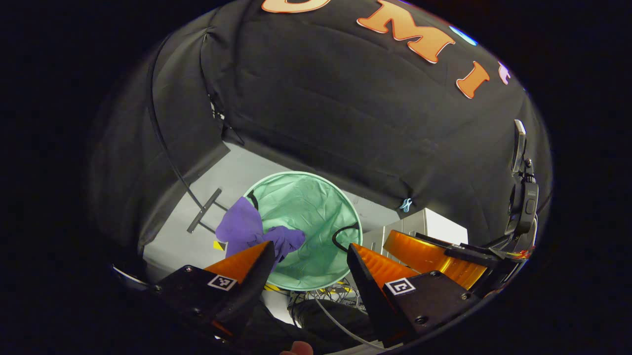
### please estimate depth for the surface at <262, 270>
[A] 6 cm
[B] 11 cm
[B] 11 cm

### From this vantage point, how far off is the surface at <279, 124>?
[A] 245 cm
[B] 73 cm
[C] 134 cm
[B] 73 cm

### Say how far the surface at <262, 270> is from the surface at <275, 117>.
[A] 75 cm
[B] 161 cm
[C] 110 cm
[A] 75 cm

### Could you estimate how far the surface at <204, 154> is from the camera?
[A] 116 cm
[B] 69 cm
[B] 69 cm

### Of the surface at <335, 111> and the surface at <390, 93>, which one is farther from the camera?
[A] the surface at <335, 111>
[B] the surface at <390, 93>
[A] the surface at <335, 111>

